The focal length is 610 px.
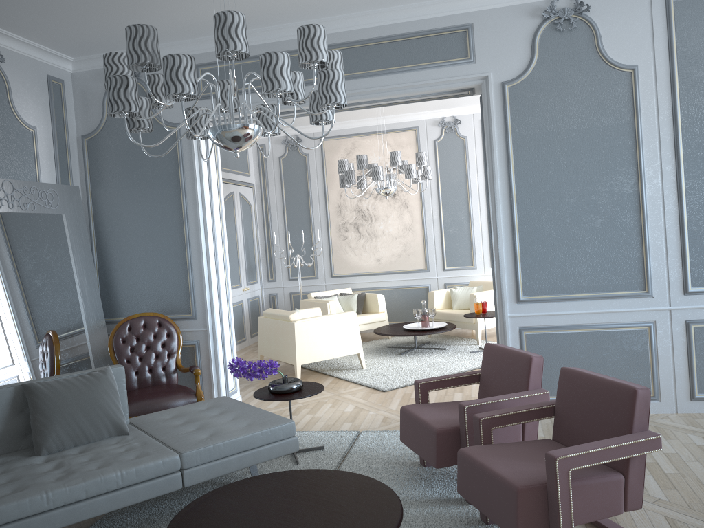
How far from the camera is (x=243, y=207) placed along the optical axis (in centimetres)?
778

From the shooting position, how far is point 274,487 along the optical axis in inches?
100

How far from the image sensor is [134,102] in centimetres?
231

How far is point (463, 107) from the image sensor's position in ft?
24.6

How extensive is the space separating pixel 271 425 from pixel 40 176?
2542 mm

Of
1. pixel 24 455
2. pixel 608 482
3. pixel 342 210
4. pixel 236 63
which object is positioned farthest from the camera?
pixel 342 210

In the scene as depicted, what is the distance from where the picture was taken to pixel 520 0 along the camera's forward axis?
12.8 feet

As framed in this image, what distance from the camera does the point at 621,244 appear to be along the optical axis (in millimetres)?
3841

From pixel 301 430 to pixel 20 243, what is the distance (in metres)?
2.17

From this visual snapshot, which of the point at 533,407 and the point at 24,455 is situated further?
the point at 24,455

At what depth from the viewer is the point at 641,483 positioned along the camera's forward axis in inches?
87.7

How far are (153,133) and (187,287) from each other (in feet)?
3.84

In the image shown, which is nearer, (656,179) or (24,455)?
(24,455)

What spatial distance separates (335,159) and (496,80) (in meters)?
4.15

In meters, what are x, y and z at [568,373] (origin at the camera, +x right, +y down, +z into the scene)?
(0.92, 0.51, 2.58)

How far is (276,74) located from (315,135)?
592 centimetres

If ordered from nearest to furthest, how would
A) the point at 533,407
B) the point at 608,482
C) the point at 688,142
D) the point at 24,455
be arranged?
1. the point at 608,482
2. the point at 533,407
3. the point at 24,455
4. the point at 688,142

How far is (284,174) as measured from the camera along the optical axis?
8102 millimetres

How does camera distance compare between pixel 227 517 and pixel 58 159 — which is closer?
pixel 227 517

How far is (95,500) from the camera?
8.02 ft

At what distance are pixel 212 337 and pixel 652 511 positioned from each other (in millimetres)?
3019

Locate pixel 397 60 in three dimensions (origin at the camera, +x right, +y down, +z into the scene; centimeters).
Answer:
(31, -130, 409)

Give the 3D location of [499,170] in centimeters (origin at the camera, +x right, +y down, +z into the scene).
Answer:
(96, -54, 398)
